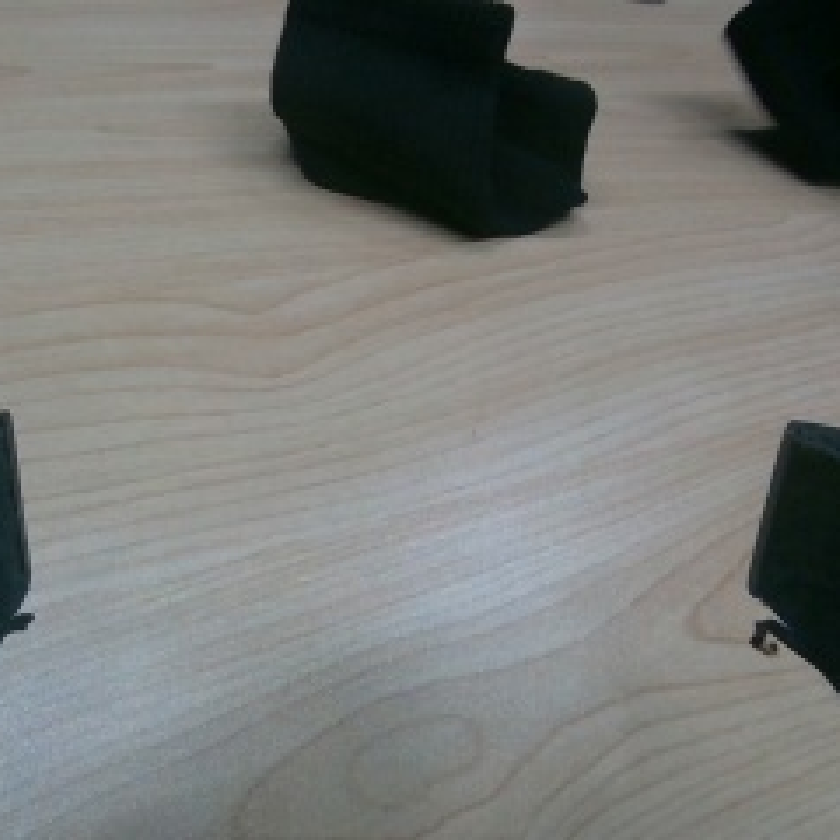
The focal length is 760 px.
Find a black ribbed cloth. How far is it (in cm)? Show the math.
Location: (435, 131)
Opposite edges: (285, 119), (589, 119)
Span in the image = 589 - 285 = 304 px
Actual span: about 10.3 cm
Distance = focal length * actual span / span in the image = 760 * 10.3 / 304 = 25.8 cm
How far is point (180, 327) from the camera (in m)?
0.198
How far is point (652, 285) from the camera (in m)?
0.245
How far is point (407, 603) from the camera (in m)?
0.149
